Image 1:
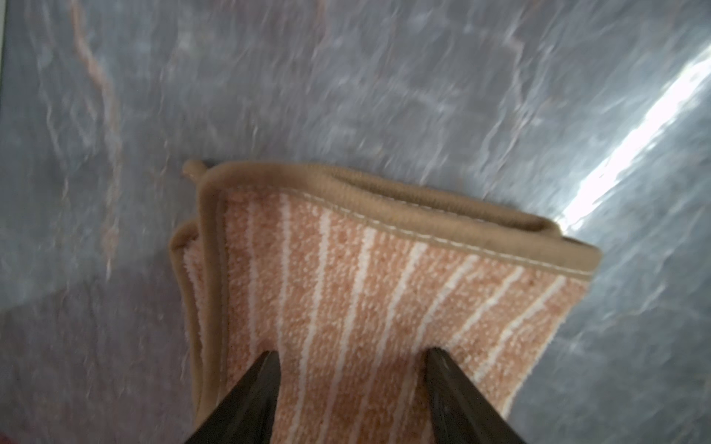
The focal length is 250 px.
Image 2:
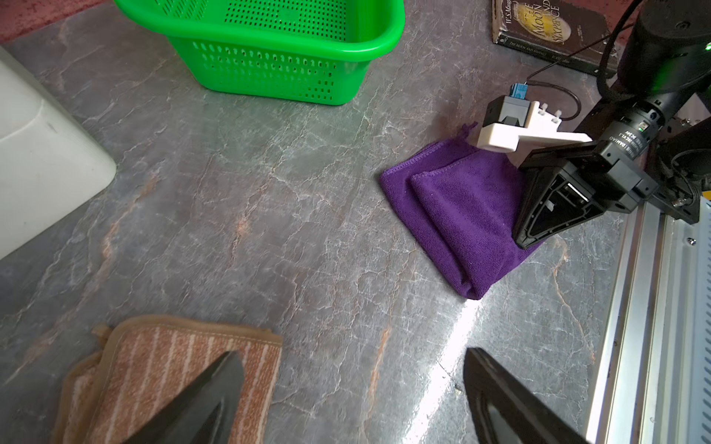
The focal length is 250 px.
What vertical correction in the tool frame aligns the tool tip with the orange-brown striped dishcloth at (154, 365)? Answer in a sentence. Shift 81 mm down to line up.
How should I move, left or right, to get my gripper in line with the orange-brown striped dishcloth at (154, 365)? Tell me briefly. Left for the orange-brown striped dishcloth at (154, 365).
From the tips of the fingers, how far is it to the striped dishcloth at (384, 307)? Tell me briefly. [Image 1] Estimated at 24 mm.
